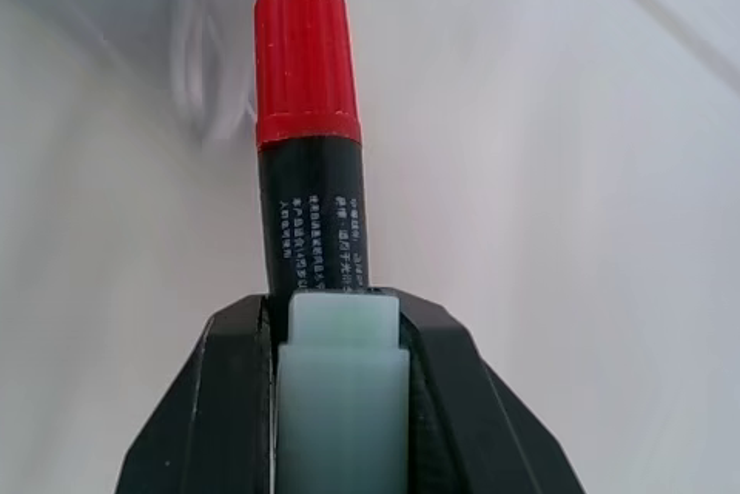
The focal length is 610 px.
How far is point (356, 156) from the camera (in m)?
0.095
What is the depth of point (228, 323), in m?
0.079
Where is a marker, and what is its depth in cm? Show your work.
Position in the image: (309, 131)
Edge pixels: (256, 137), (359, 129)
Apparent span = √((359 - 256)² + (137 - 129)²) = 103 px
Actual span ≈ 1.6 cm
Distance from the camera = focal length · actual span / apparent span = 610 · 1.6 / 103 = 9.5 cm
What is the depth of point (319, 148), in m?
0.092
